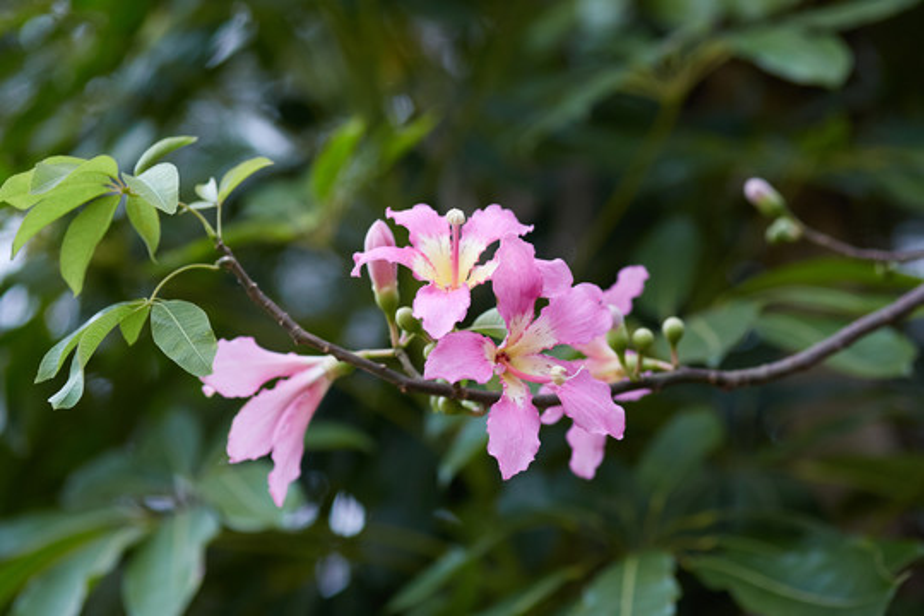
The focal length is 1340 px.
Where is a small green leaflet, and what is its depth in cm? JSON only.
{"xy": [86, 240], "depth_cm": 69.2}
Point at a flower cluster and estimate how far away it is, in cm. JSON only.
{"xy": [456, 348], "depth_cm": 64.8}
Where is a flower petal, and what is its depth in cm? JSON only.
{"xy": [293, 440], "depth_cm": 72.6}
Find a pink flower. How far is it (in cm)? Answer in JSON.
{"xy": [531, 358], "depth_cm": 68.3}
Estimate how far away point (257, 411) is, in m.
0.721
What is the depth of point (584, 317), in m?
0.677
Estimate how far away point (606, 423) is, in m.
0.657
